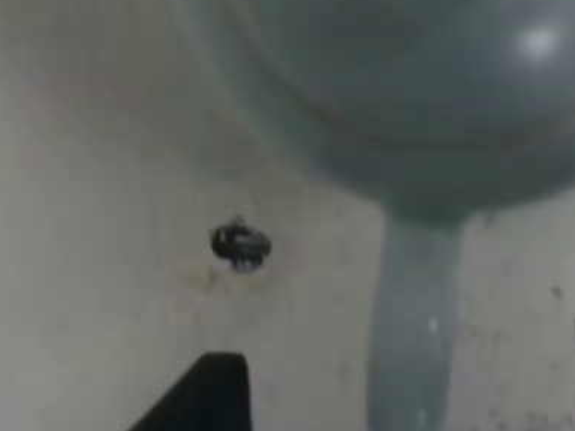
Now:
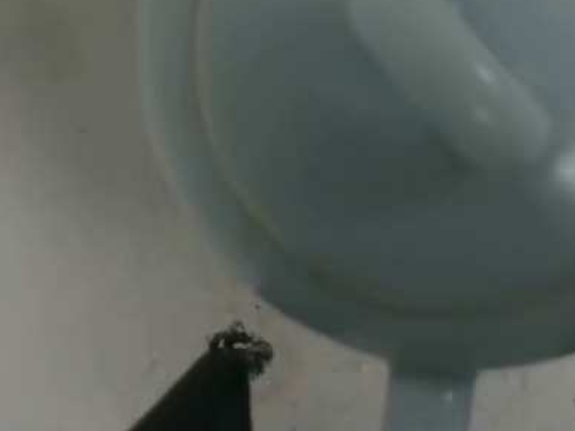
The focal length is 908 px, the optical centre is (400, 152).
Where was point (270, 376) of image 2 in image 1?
[268, 267]
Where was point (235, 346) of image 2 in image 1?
[236, 239]
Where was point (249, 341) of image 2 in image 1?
[249, 235]
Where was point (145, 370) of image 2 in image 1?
[151, 261]
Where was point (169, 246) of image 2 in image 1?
[174, 143]
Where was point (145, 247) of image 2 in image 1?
[151, 145]
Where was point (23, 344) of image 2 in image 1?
[34, 237]
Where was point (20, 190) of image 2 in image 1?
[30, 90]
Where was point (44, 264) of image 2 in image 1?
[53, 160]
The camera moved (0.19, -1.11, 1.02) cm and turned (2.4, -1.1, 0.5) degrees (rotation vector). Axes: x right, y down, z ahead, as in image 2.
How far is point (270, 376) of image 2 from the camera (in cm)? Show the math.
Match in image 1: (268, 267)
Lens distortion: small
With the camera's turn undone = (268, 267) rotated by (-2.4, 1.1, -0.5) degrees = (286, 307)
Shift in y = 307 - 376 = -69 px
Pixels from centre = 307 - 152 = 155 px
Depth = (focal length * move down - pixels from centre * move ahead) / shift = (908 * (-1.11) - 155 * 1.02) / (-69) = (-1007.88 - 158.1) / (-69) = -1165.98 / (-69) = 16.9 cm
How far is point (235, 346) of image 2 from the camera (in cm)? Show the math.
Match in image 1: (236, 239)
Lens distortion: small
With the camera's turn undone = (236, 239) rotated by (-2.4, 1.1, -0.5) degrees = (254, 279)
Shift in y = 279 - 346 = -67 px
Pixels from centre = 279 - 152 = 127 px
Depth = (focal length * move down - pixels from centre * move ahead) / shift = (908 * (-1.11) - 127 * 1.02) / (-67) = (-1007.88 - 129.54) / (-67) = -1137.42 / (-67) = 17.0 cm
